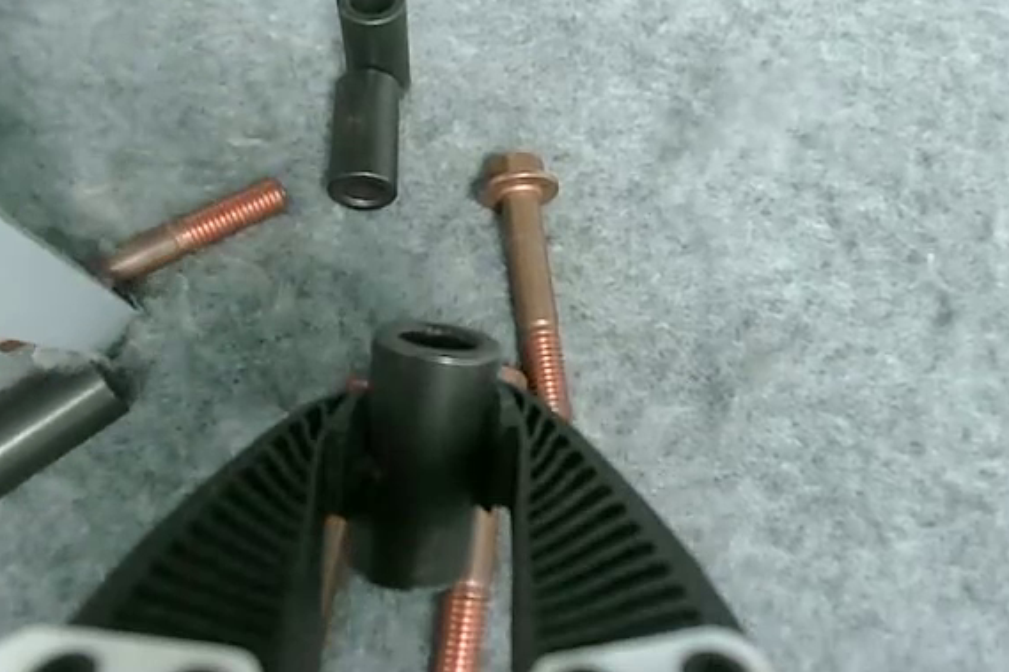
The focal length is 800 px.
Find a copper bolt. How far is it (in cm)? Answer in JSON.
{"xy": [518, 183], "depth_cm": 20.1}
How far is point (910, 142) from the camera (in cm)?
22.8
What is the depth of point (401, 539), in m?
0.120
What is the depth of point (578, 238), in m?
0.206
